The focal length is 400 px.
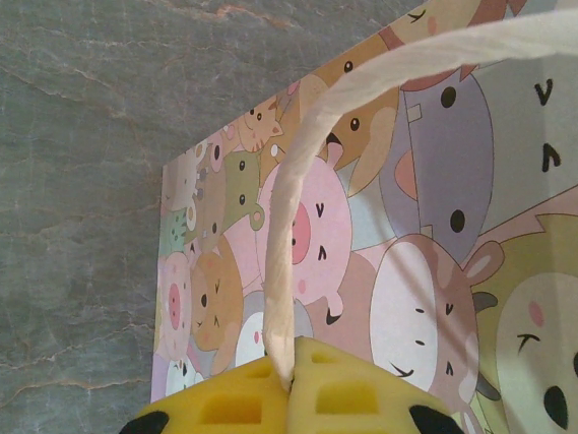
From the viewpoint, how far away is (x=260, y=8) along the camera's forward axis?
1.241 ft

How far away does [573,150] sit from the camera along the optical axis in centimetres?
8.5

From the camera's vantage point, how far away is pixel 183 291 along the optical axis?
25.0 centimetres

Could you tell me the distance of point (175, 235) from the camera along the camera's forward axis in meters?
0.268

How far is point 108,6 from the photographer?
288 millimetres

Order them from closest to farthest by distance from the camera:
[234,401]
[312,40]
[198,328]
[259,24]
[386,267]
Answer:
[234,401] → [386,267] → [198,328] → [259,24] → [312,40]

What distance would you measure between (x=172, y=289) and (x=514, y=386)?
21.7 cm

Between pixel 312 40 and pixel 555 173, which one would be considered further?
pixel 312 40

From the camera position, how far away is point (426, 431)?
5.7cm

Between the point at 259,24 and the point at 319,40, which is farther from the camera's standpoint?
the point at 319,40

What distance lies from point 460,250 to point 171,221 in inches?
8.48

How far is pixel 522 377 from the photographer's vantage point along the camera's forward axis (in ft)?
0.289

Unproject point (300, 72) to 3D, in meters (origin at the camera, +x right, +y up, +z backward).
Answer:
(0.011, 0.145, -0.401)

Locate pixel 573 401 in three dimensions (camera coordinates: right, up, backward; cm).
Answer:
(5.7, -3.7, -8.0)

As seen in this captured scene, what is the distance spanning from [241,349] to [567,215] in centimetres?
14.9

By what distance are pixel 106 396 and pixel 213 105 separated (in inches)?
9.07

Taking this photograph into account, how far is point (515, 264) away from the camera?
92 mm

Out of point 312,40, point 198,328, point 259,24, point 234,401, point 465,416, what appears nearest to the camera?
point 234,401

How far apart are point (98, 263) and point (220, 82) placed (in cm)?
17.9

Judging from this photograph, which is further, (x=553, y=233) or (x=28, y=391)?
(x=28, y=391)

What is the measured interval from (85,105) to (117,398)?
198mm

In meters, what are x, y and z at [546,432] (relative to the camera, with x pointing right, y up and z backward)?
(0.054, -0.045, -0.083)

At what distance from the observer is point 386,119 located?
0.127 meters
